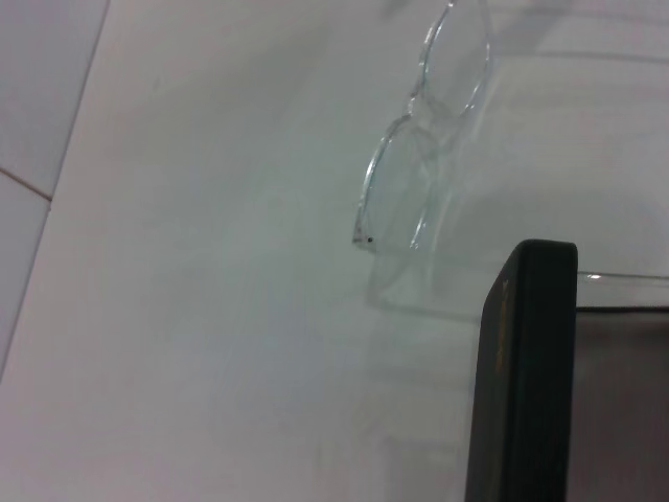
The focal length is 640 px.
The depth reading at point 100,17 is 54.5 cm.
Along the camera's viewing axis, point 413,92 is 34.7 cm out.
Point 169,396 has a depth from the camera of 33.7 cm.
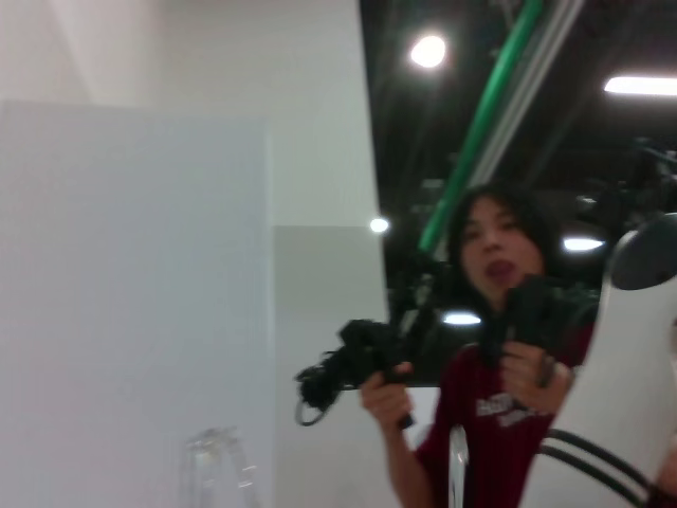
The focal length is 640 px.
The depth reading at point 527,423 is 106.1 cm.
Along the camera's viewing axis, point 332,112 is 252.1 cm out.
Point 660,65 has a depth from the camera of 422.1 cm.
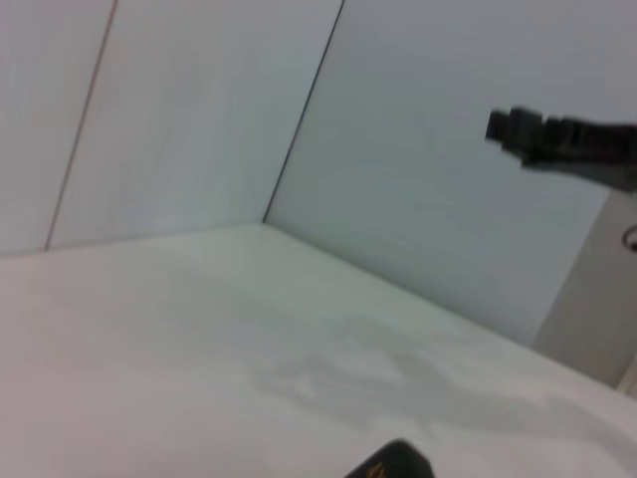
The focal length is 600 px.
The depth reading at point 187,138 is 61.8 cm.
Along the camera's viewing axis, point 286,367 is 45.8 cm out.
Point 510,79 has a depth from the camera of 75.1 cm.
